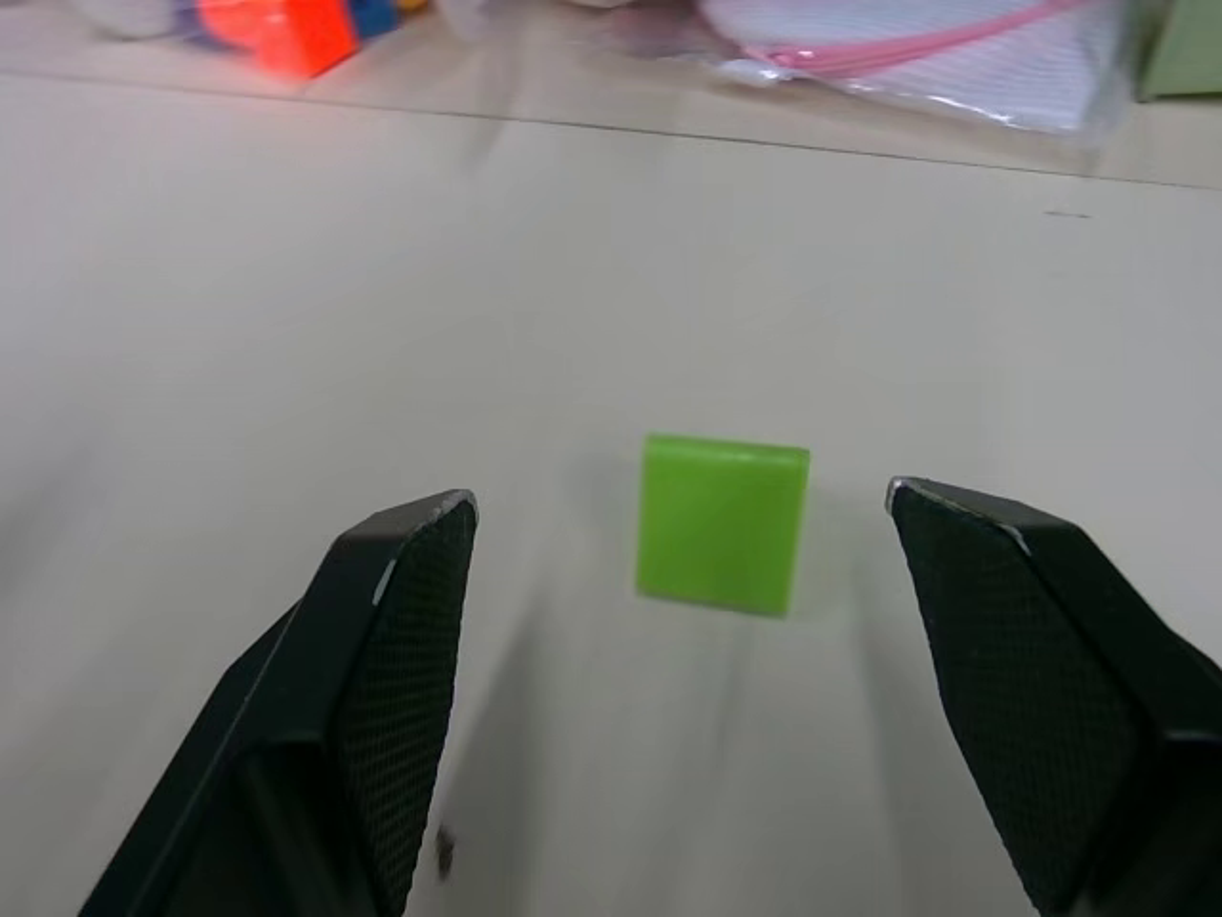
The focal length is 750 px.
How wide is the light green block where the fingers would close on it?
Probably around 2.8 cm.
